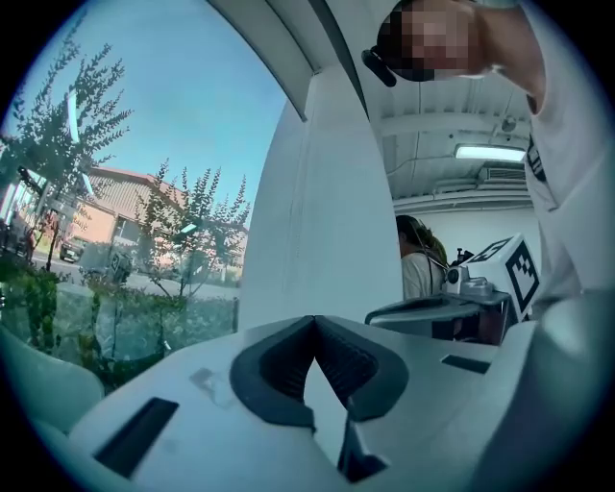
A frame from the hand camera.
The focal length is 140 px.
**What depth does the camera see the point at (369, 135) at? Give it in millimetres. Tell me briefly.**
About 294 mm.

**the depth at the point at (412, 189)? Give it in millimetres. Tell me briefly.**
I'd estimate 2098 mm.

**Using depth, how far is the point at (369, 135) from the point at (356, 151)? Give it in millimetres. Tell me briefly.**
About 66 mm apart.

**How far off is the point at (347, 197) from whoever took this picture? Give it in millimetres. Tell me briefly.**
It's 283 mm away.

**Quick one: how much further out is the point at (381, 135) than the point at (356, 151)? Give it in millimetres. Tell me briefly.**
The gap is 863 mm.

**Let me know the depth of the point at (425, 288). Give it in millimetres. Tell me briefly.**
It's roughly 450 mm from the lens.

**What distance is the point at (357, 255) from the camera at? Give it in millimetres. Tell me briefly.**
249 mm, roughly.

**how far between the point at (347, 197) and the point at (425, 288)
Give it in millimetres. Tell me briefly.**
Just about 475 mm.

